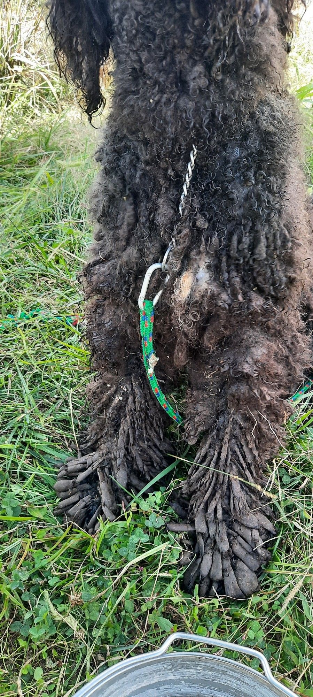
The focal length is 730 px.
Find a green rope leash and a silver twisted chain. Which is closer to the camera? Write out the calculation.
Green rope leash: at (153, 359), depth ≈ 71.5 cm
Silver twisted chain: at (172, 241), depth ≈ 62.6 cm
Comparison: 62.6 < 71.5
Answer: silver twisted chain
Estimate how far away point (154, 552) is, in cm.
75.2
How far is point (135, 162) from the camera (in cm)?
63.1
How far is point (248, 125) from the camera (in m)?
0.60
